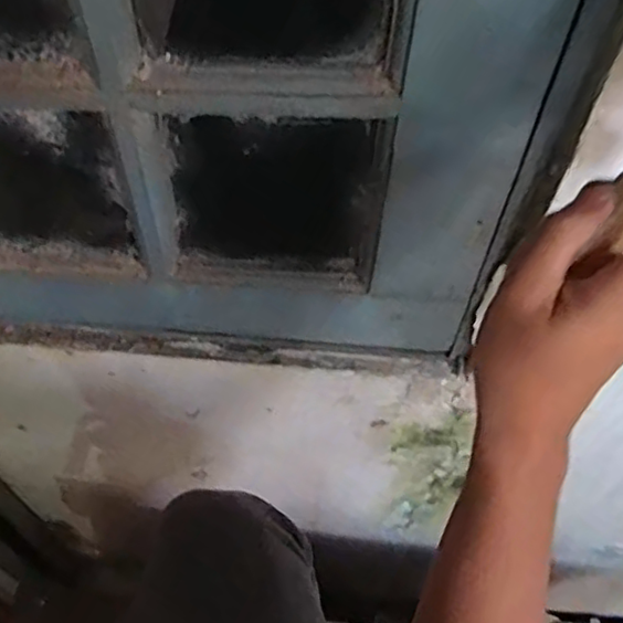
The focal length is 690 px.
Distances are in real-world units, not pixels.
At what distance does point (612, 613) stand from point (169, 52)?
4.178 feet

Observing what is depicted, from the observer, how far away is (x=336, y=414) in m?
0.72

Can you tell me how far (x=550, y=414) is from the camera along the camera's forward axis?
1.080 feet

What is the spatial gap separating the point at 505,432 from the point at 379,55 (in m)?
0.22

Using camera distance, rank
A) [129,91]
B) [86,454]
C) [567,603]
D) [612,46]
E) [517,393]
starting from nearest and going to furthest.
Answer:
[517,393] → [612,46] → [129,91] → [86,454] → [567,603]

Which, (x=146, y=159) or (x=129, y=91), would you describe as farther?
(x=146, y=159)

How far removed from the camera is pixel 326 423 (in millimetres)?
740

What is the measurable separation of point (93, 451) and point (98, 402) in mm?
189

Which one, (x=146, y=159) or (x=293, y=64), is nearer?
(x=293, y=64)

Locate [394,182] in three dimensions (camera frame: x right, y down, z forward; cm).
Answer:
(5.3, -8.4, 46.0)

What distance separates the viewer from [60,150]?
47.9cm

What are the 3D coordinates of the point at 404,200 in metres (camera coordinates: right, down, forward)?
(0.062, -0.075, 0.477)

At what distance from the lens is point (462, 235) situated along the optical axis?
1.647ft

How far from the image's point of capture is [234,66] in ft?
1.35

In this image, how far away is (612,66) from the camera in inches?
14.45

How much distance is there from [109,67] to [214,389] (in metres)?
0.38

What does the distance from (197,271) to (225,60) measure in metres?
0.20

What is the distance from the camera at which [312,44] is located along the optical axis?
15.76 inches

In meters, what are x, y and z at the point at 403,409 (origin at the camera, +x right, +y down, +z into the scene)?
(0.090, 0.098, 0.700)

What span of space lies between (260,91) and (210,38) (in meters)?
0.04

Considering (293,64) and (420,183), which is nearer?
(293,64)

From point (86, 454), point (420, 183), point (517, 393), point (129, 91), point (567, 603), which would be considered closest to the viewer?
point (517, 393)

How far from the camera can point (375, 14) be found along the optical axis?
15.05 inches
